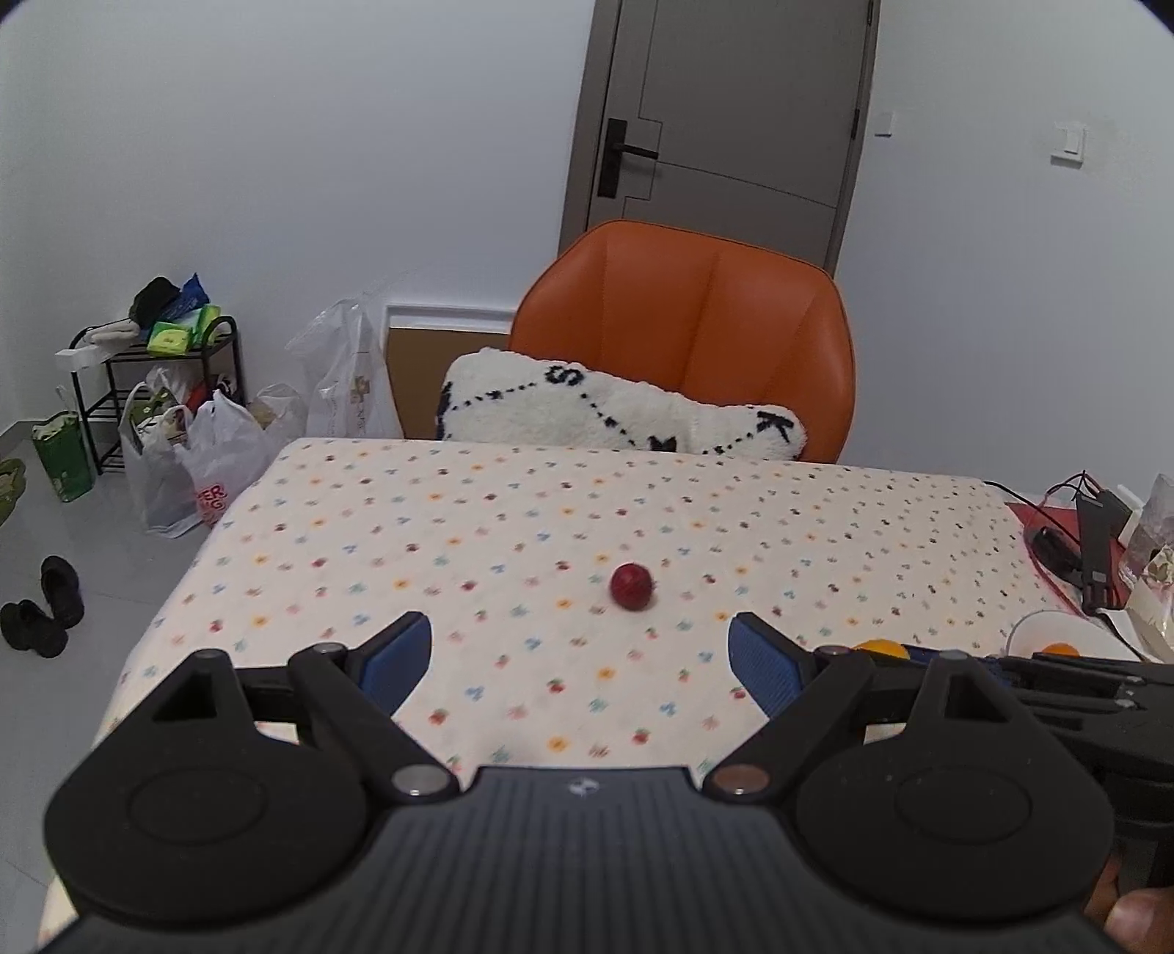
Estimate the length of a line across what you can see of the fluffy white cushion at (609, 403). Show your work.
True size ≈ 45.6 cm
Opposite edges: (440, 393), (795, 415)
Size in pixels = √((795 - 440)² + (415 - 393)²) = 356 px
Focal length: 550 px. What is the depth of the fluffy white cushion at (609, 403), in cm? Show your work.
Depth = focal length × true size / size in pixels = 550 × 45.6 / 356 = 70.4 cm
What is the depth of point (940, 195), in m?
1.011
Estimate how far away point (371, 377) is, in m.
1.390
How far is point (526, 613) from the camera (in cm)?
27.7
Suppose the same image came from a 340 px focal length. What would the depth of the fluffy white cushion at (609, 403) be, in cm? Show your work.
Depth = focal length × true size / size in pixels = 340 × 45.6 / 356 = 43.6 cm
